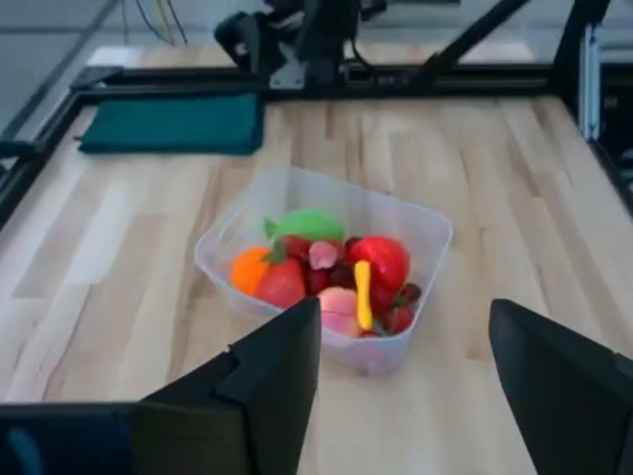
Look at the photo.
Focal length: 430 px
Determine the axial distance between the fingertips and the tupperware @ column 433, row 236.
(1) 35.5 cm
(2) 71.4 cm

1

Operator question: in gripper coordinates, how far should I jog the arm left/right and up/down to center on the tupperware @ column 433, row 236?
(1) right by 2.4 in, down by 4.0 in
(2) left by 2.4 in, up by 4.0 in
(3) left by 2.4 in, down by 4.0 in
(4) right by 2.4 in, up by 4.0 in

1

